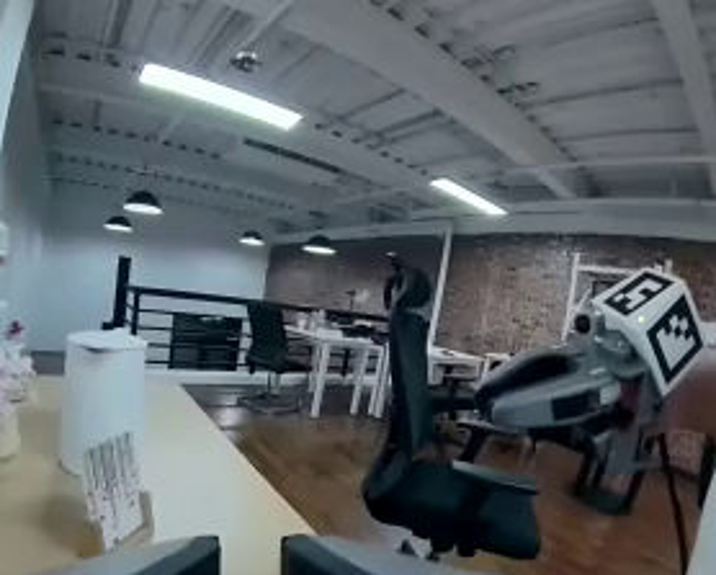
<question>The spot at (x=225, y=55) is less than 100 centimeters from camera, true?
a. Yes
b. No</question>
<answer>b. No</answer>
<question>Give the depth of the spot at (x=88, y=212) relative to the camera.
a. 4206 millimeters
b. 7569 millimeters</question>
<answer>a. 4206 millimeters</answer>
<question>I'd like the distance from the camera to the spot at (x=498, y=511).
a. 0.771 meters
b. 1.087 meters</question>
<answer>b. 1.087 meters</answer>
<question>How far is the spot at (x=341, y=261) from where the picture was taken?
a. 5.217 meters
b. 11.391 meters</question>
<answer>a. 5.217 meters</answer>
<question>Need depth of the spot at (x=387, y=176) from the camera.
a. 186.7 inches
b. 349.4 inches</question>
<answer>a. 186.7 inches</answer>
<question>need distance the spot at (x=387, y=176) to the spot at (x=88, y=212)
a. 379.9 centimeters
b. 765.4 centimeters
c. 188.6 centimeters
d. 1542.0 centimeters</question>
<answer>a. 379.9 centimeters</answer>
